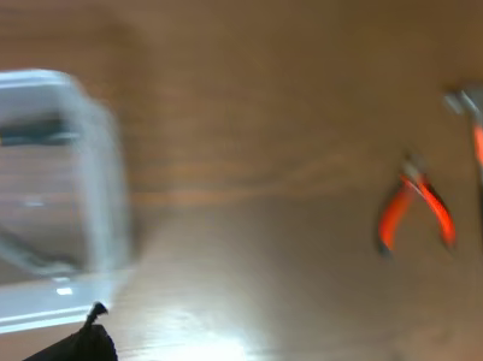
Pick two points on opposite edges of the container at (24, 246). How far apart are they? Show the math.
Real size ≈ 24.9 cm
Opposite edges: (22, 70), (22, 329)
Size in the image = 329 - 70 = 259 px
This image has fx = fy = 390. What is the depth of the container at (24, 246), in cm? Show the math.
Distance from the camera = focal length · real size / size in the image = 390 · 24.9 / 259 = 37.5 cm
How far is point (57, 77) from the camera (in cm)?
36.2
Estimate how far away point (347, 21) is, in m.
0.377
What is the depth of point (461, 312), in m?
0.419
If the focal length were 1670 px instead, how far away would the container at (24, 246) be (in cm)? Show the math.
Distance from the camera = focal length · real size / size in the image = 1670 · 24.9 / 259 = 160.6 cm
